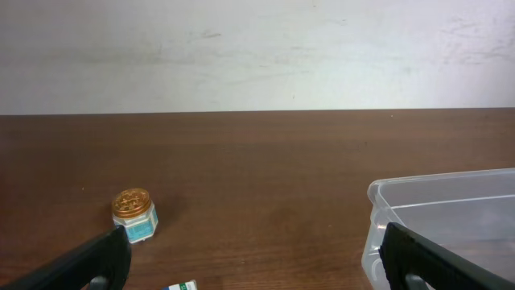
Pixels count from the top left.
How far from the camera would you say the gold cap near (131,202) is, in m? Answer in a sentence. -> The depth of the gold cap near (131,202) is 0.28 metres.
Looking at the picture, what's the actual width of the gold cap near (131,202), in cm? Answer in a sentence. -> Side to side, the width of the gold cap near (131,202) is about 4 centimetres.
